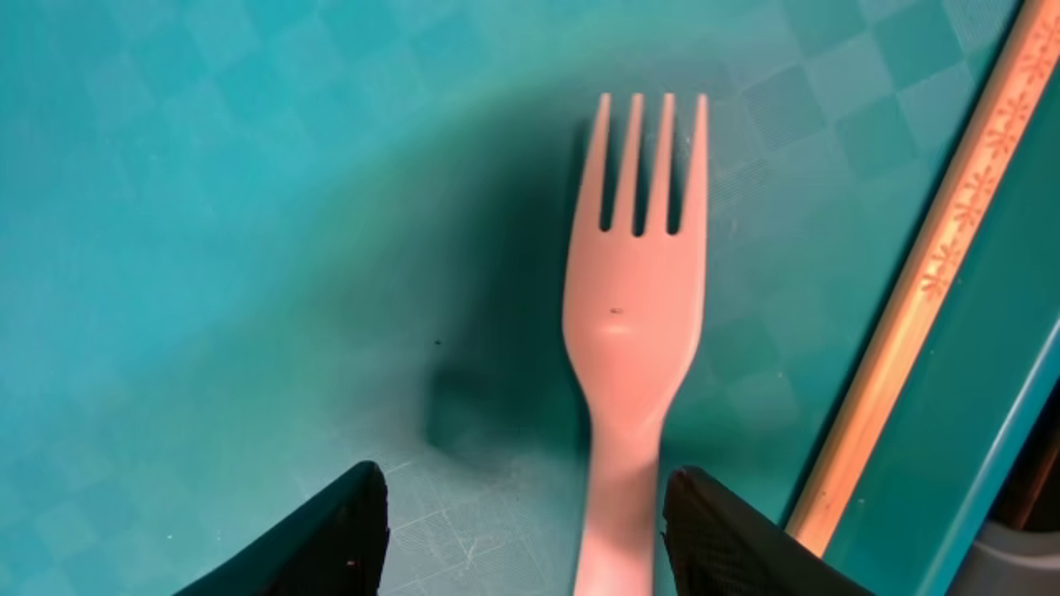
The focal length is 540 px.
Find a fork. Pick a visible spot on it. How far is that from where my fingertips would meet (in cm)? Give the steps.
Where the fingertips would meet: at (524, 493), depth ~ 9.5 cm
Fork: at (635, 288), depth ~ 9.9 cm
Ahead = object depth - fingertip depth = 9.9 - 9.5 = 0.4 cm
Right of the fingertips ~ 2.0 cm
Down from the fingertips ~ -3.6 cm
Distance = sqrt(ahead**2 + right**2 + down**2) = sqrt(0.4**2 + 2.0**2 + (-3.6)**2) = 4.1 cm
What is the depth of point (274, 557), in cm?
6.1
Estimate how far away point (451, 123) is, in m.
0.104
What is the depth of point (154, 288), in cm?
11.3
